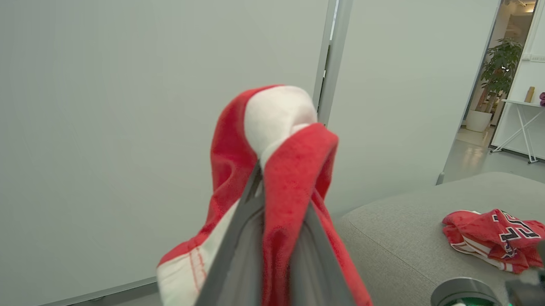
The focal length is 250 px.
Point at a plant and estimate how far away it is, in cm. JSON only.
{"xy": [504, 54], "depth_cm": 357.0}
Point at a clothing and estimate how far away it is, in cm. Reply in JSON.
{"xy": [490, 235], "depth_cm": 40.8}
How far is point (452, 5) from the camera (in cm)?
93.3
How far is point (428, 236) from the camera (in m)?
0.511
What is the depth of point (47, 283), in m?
0.526
